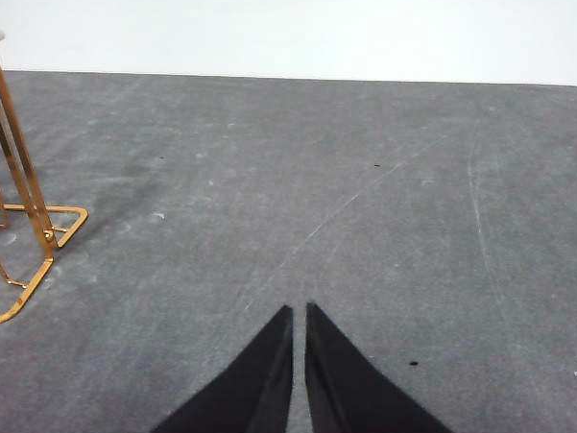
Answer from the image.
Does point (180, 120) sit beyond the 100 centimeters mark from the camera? no
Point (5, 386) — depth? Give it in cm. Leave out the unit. 23.6
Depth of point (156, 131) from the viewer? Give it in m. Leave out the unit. 0.516
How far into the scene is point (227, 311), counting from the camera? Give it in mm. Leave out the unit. 281
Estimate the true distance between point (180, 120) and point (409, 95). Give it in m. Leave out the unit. 0.330
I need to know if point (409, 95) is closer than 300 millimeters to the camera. no
